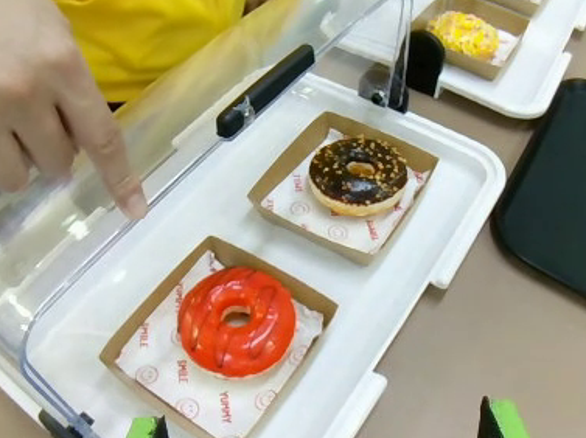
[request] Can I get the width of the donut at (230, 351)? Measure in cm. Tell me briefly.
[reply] Roughly 8.9cm.
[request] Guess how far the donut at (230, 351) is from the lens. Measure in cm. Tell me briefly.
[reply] Approximately 40.4cm.
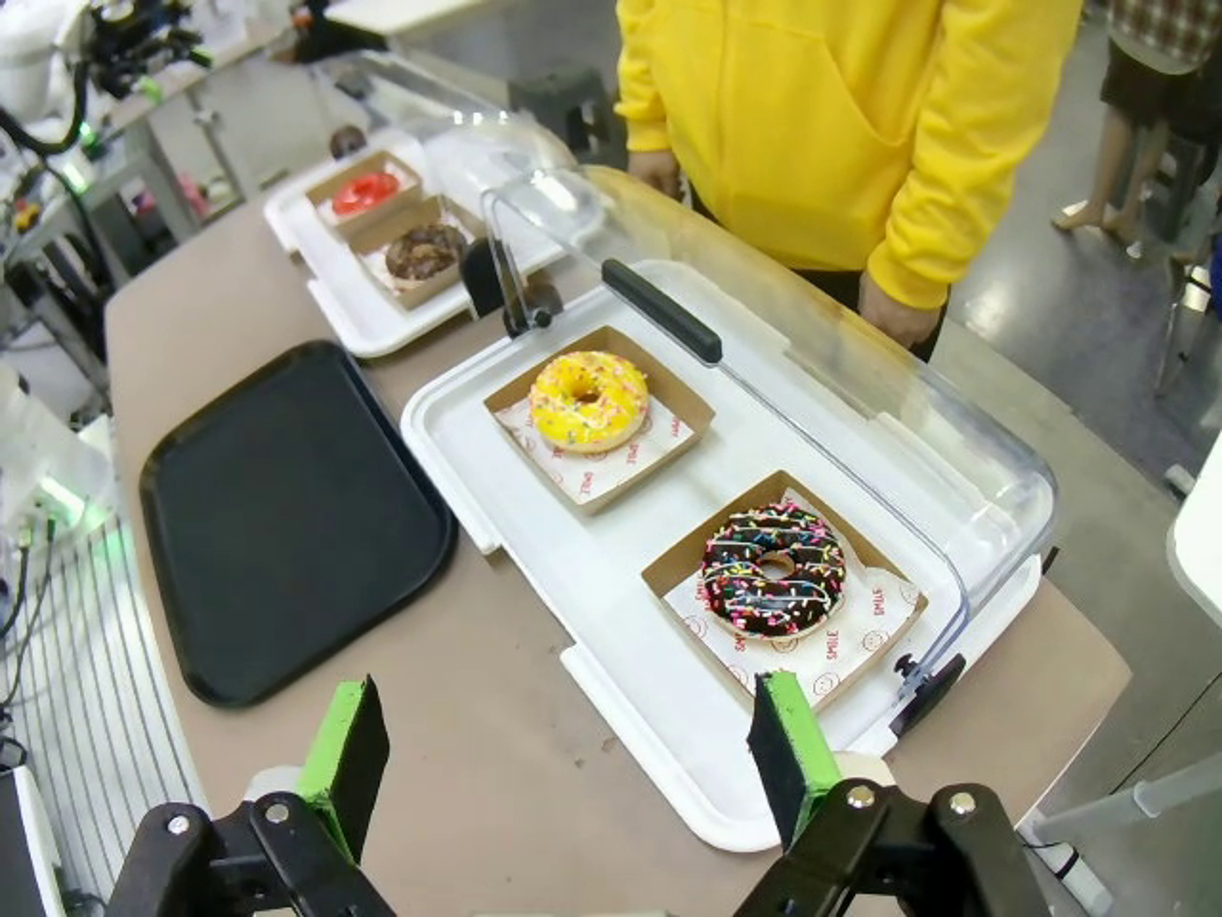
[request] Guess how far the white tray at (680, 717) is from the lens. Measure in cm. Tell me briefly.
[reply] Approximately 41.4cm.
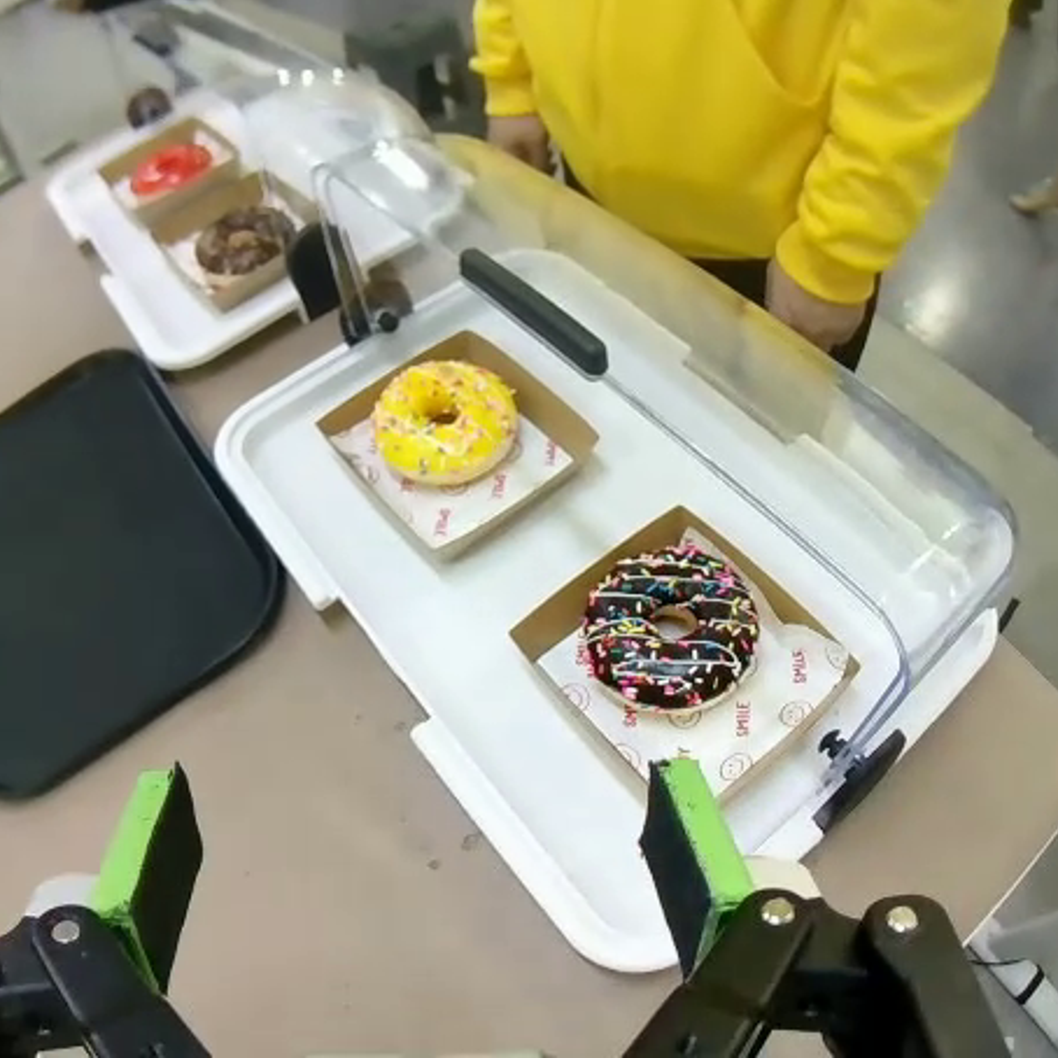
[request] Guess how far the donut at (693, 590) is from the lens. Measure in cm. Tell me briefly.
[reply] Approximately 43.2cm.
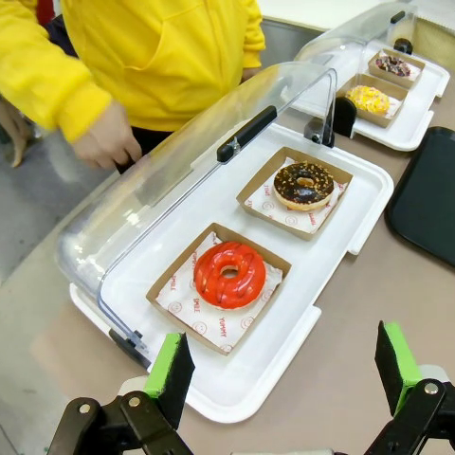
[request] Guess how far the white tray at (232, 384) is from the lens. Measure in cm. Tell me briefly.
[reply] Approximately 37.5cm.
